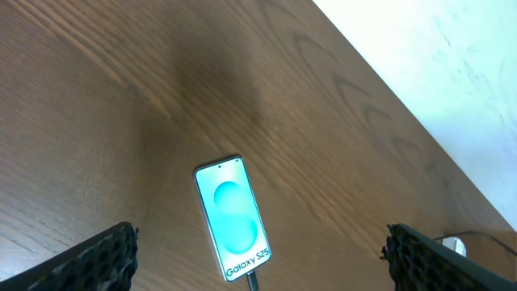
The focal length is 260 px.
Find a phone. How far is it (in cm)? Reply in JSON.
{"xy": [232, 215], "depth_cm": 33.5}
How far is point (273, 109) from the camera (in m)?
0.41
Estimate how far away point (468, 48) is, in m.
0.45
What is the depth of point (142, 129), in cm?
30.1
